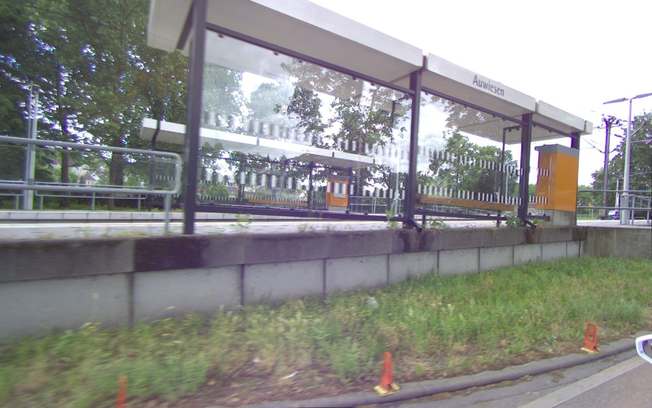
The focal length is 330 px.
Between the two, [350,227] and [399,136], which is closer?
[350,227]

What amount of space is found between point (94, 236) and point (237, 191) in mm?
11902

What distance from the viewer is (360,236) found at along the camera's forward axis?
16.3 ft

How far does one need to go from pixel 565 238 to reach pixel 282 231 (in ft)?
25.9

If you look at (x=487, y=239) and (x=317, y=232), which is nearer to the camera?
(x=317, y=232)

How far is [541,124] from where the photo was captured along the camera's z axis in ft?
26.3

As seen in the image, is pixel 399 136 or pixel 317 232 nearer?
pixel 317 232

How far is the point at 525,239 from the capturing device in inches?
291

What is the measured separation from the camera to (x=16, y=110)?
22.4 m

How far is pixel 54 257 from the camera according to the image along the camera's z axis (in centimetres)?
313

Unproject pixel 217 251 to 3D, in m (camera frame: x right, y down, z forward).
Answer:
(-1.29, 0.50, 3.89)

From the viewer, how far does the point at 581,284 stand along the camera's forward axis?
227 inches

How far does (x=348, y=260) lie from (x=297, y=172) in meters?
35.3

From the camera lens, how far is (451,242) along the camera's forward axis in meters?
6.12

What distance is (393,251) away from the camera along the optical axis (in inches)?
217

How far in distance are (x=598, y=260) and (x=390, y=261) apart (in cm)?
532

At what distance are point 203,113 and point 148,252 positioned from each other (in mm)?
1636

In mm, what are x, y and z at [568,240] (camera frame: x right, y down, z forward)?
(6250, 841, 8706)

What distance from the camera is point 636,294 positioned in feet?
17.3

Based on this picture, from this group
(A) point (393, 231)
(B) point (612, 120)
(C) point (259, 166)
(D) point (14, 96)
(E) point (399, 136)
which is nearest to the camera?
(A) point (393, 231)

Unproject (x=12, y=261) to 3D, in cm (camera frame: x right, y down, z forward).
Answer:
(-280, 47, 297)

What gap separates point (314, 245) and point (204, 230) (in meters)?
1.49

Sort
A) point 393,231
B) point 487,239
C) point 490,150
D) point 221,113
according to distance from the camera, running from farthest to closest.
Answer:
point 490,150, point 487,239, point 393,231, point 221,113
